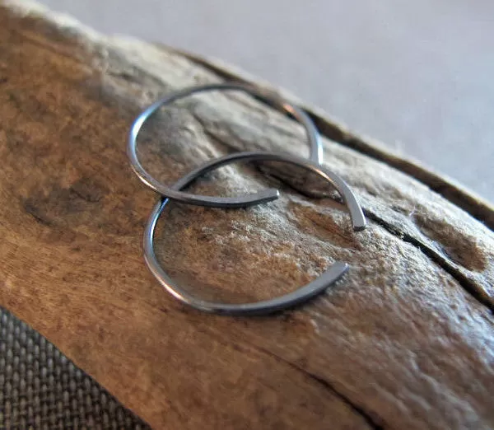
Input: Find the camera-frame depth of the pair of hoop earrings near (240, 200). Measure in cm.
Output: roughly 7.5 centimetres
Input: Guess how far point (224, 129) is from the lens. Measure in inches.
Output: roughly 3.3 inches
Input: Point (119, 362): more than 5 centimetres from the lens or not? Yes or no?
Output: yes
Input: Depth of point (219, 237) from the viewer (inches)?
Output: roughly 2.9 inches
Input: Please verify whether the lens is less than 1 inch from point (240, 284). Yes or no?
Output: no
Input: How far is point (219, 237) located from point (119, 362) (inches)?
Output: roughly 0.5 inches
